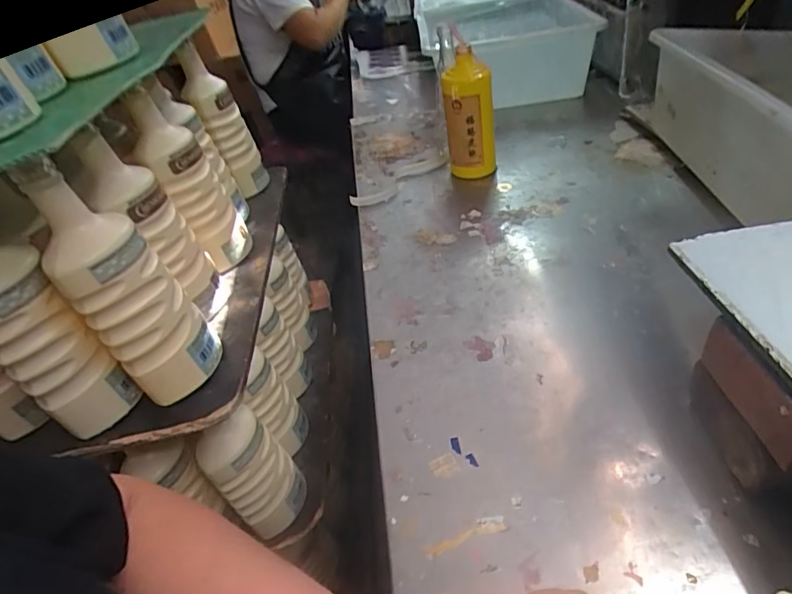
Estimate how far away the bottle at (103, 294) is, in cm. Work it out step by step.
Opposite edges: (25, 162), (195, 390)
Actual size ≈ 25.8 cm
Size in the image = √((195 − 25)² + (390 − 162)²) = 284 px
Focal length ≈ 490 px
Depth = focal length × actual size ÷ size in the image = 490 × 25.8 ÷ 284 = 44.5 cm
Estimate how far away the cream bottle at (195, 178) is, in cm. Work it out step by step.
Opposite edges: (125, 94), (246, 257)
Actual size ≈ 24.7 cm
Size in the image = √((246 − 125)² + (257 − 94)²) = 203 px
Depth = focal length × actual size ÷ size in the image = 490 × 24.7 ÷ 203 = 59.6 cm
